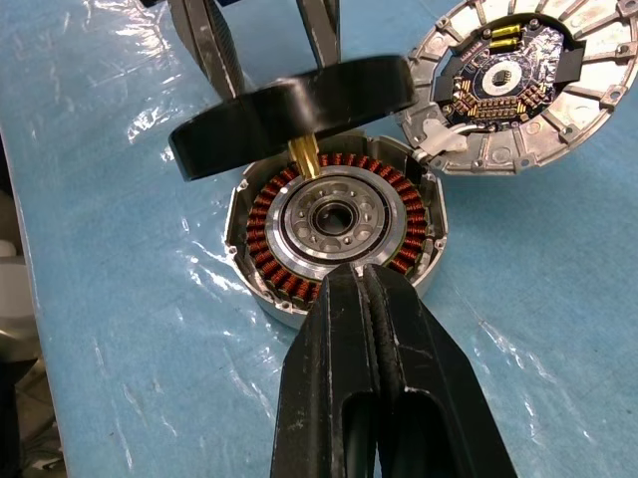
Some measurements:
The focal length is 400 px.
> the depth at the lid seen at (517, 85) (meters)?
0.157
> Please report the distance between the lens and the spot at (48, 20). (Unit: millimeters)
370
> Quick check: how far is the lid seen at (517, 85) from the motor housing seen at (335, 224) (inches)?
3.7
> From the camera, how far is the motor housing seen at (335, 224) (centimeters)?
16.8
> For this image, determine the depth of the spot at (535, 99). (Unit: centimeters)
15.0
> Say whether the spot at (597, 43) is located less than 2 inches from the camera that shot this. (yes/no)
no
